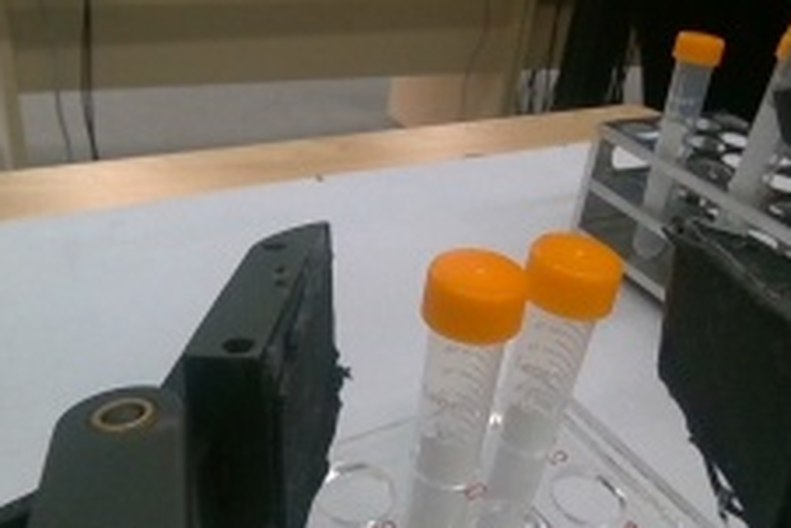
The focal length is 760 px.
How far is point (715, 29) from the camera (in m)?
1.374
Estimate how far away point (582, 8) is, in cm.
153.0
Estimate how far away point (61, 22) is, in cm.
139.0
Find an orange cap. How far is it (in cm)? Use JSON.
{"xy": [477, 281], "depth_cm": 15.0}
